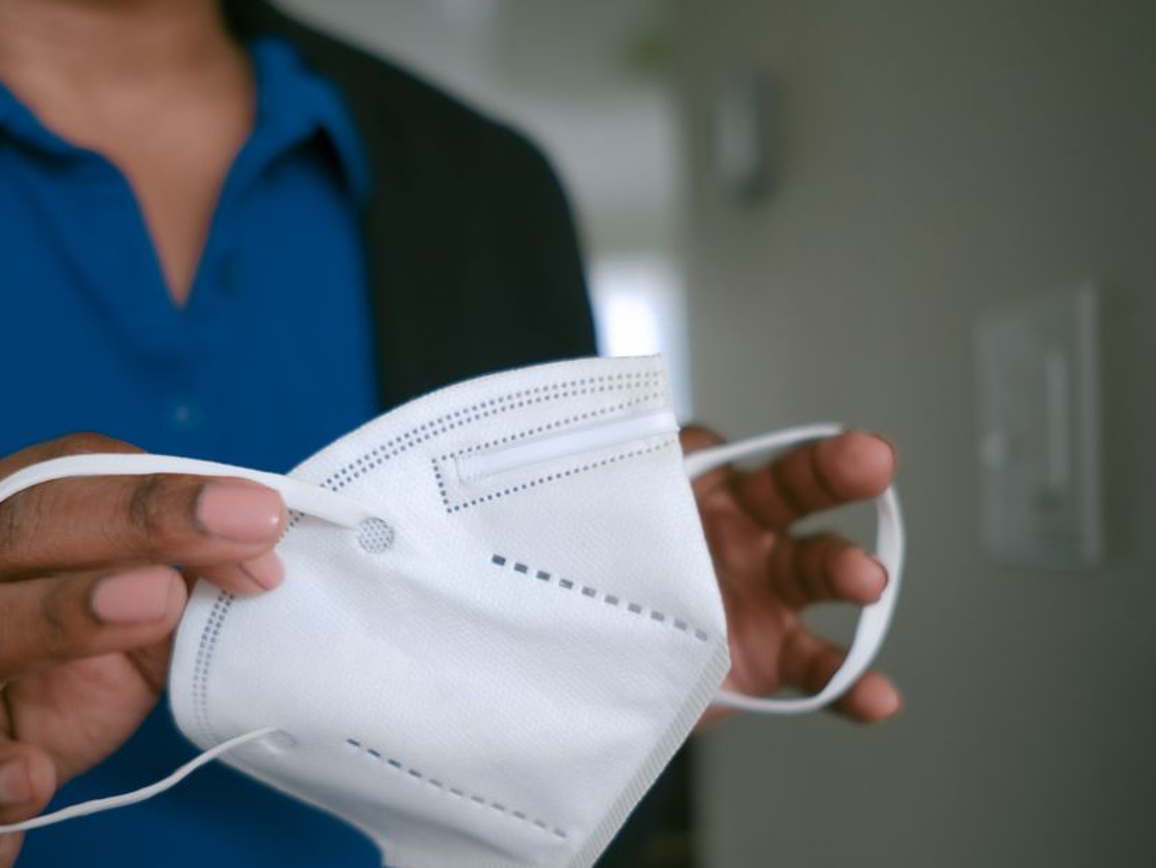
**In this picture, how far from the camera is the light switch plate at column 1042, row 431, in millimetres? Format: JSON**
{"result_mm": 537}

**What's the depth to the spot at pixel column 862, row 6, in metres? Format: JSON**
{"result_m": 0.674}

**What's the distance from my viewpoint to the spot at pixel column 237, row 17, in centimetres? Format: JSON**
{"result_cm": 71.7}

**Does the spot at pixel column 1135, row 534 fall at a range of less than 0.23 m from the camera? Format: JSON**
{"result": false}

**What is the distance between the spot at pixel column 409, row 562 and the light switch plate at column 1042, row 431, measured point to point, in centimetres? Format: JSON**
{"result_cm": 29.9}

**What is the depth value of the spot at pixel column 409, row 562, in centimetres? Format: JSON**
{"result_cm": 39.6}

